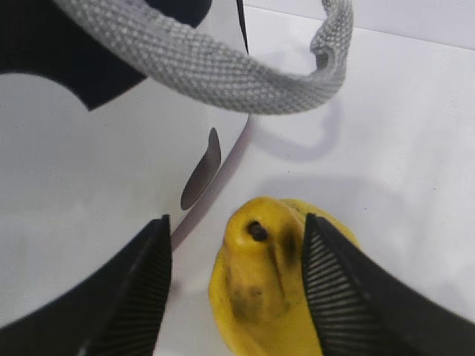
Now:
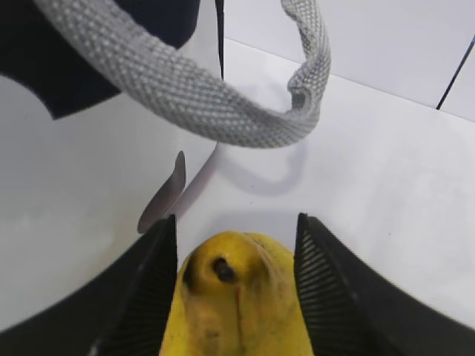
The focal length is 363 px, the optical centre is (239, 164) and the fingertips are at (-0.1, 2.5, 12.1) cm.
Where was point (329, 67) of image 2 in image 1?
[351, 22]
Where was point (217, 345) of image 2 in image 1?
[262, 302]
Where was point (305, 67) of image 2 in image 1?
[326, 24]
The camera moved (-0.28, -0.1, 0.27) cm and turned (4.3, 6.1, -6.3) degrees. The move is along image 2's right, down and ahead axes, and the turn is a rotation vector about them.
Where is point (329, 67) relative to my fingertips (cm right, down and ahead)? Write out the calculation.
Same point in image 1: (351, 22)
Lens distortion: small
Corrected for the turn = (351, 22) rotated by (-4.3, -6.1, 6.3) degrees = (320, 66)
Shift in x = 320 − 329 = -9 px, too small to triangulate
Depth ≈ 13.7 cm
Right of the camera = (x − centre x) × depth ÷ focal length = (329 − 239) × 13.7 ÷ 363 = 3.4 cm
Down from the camera = (y − centre y) × depth ÷ focal length = (67 − 164) × 13.7 ÷ 363 = -3.7 cm
Offset = (right, down, depth) − fingertips = (3.4, -3.7, 13.7) − (-0.1, 2.5, 12.1) = (3.5, -6.2, 1.6) cm
Is that point where the fingertips would close? no
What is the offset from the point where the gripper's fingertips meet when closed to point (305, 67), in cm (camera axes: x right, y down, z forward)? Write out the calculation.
Same point in image 1: (326, 24)
Lens distortion: small
Corrected for the turn = (326, 24) rotated by (-4.3, -6.1, 6.3) degrees = (297, 65)
Shift in x = 297 − 305 = -8 px, too small to triangulate
Depth ≈ 13.2 cm
Right of the camera = (x − centre x) × depth ÷ focal length = (305 − 239) × 13.2 ÷ 363 = 2.4 cm
Down from the camera = (y − centre y) × depth ÷ focal length = (67 − 164) × 13.2 ÷ 363 = -3.5 cm
Offset = (right, down, depth) − fingertips = (2.4, -3.5, 13.2) − (-0.1, 2.5, 12.1) = (2.5, -6.0, 1.1) cm
Is that point where the fingertips would close? no
